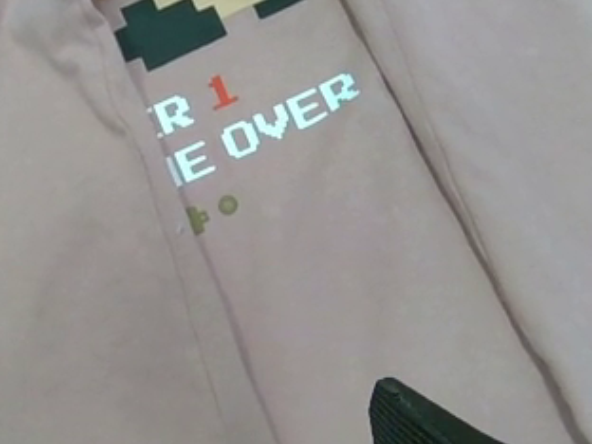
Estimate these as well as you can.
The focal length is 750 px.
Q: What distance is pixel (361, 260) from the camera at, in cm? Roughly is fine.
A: 28 cm
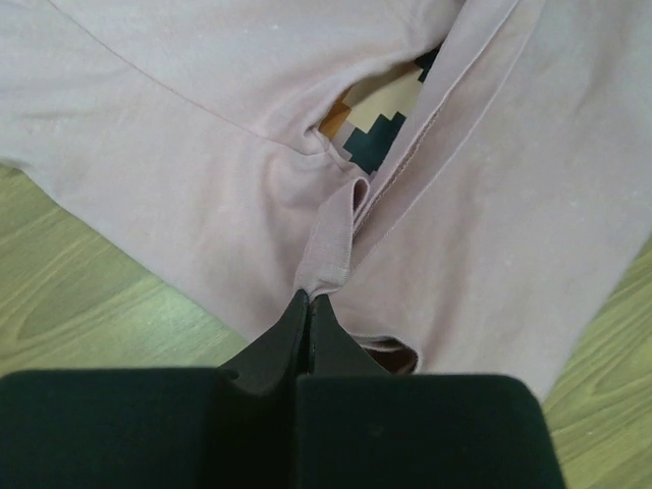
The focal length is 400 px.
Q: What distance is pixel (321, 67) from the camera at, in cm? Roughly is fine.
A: 21 cm
